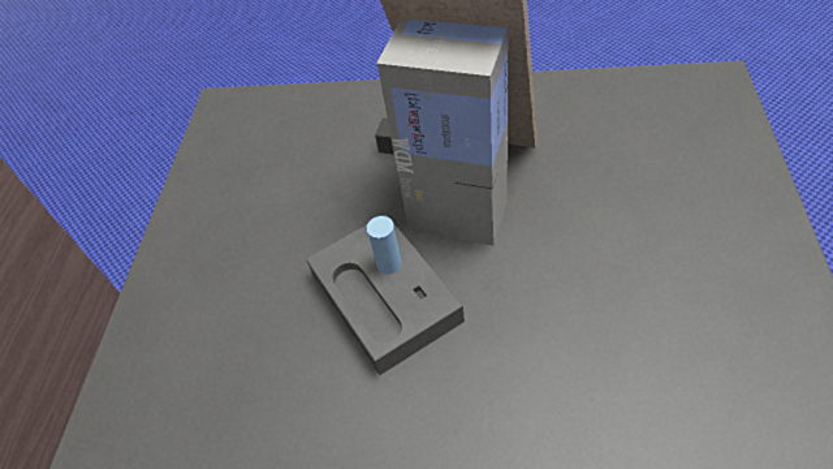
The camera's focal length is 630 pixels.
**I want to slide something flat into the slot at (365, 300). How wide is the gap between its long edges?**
2 cm

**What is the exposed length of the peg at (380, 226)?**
4 cm

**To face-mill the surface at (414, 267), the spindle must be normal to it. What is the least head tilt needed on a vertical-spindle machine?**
0 deg

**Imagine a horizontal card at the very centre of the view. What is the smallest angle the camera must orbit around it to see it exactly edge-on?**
52 deg

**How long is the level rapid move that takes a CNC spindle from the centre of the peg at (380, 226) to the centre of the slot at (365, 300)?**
3 cm

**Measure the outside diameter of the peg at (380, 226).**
2 cm

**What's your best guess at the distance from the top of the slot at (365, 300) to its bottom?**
1 cm

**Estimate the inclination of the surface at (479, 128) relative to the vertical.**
0 deg

